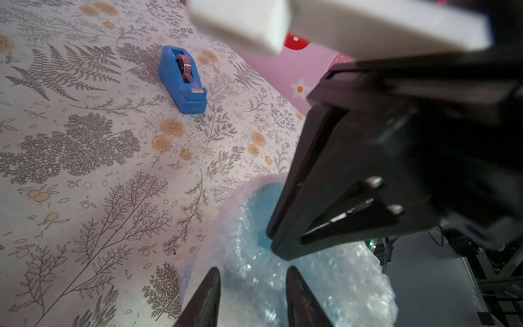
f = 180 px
Horizontal and vertical move so the jaws point at the darker blue tape dispenser located at column 181, row 82? No need to be exact. Reply in plain English. (Use 'missing' if it's out of view.)
You point straight at the darker blue tape dispenser located at column 181, row 82 after moving 13 centimeters to the left and 7 centimeters up.

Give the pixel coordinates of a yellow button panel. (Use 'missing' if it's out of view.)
missing

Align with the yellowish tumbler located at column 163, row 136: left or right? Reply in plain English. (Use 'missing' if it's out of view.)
missing

